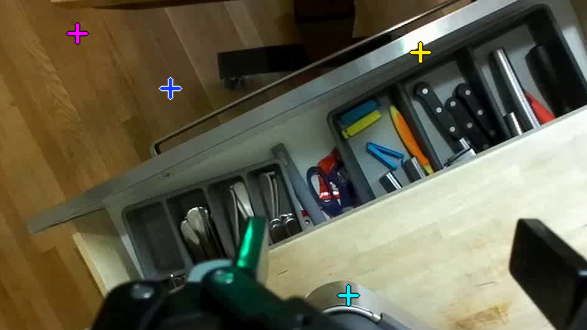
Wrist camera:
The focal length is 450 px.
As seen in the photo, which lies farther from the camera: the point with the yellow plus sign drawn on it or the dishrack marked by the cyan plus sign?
point with the yellow plus sign drawn on it
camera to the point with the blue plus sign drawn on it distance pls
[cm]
146.7
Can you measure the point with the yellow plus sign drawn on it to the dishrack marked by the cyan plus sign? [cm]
31.4
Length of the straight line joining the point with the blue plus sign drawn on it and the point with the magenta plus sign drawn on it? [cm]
34.8
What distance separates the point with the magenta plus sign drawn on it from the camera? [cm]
148.8
